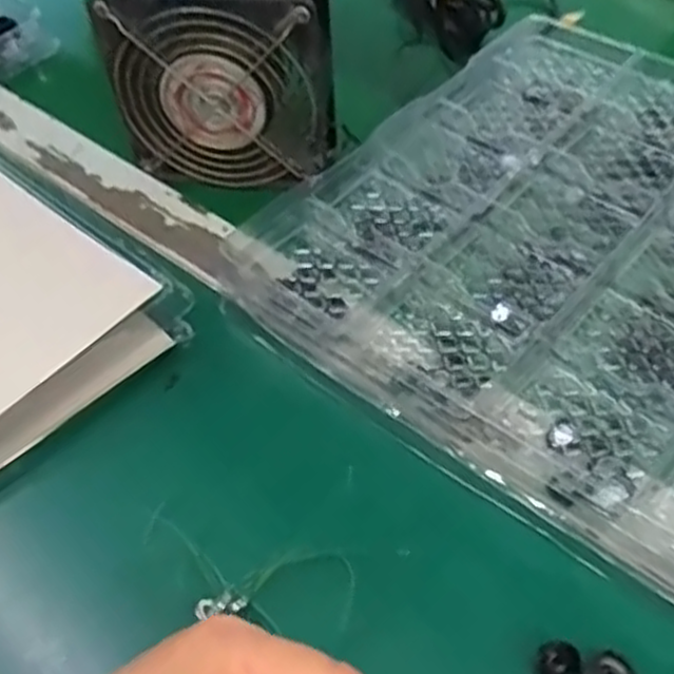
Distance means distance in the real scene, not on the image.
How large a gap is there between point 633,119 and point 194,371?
0.306 m

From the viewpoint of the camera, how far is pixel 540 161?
45.7 centimetres

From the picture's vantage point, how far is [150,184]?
1.548 ft

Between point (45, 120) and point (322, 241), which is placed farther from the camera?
point (45, 120)

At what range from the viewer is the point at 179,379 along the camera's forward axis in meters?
0.378

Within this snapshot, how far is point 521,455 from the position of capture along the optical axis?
1.097ft

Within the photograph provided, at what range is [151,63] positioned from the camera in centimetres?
43.1

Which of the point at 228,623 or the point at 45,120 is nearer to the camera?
the point at 228,623

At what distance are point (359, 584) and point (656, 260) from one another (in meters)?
0.229

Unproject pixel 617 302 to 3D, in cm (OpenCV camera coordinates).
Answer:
(13.5, -1.6, 38.5)

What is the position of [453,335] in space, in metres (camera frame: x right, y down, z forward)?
(0.053, 0.000, 0.365)

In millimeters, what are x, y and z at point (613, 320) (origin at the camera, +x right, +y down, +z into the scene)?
(130, -8, 377)

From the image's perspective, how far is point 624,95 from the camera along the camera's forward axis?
0.495 m

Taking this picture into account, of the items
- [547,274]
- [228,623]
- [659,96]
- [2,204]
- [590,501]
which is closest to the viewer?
[228,623]

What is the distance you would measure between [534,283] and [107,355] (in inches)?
8.33

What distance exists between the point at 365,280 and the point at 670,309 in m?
0.148

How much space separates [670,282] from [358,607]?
0.228m

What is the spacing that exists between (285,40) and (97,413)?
8.29 inches

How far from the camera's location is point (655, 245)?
1.361ft

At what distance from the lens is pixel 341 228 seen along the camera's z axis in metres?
0.414

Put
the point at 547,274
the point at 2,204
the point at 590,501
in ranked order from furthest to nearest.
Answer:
1. the point at 2,204
2. the point at 547,274
3. the point at 590,501

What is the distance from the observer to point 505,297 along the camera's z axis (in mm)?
388

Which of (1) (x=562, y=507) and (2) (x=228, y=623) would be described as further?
(1) (x=562, y=507)
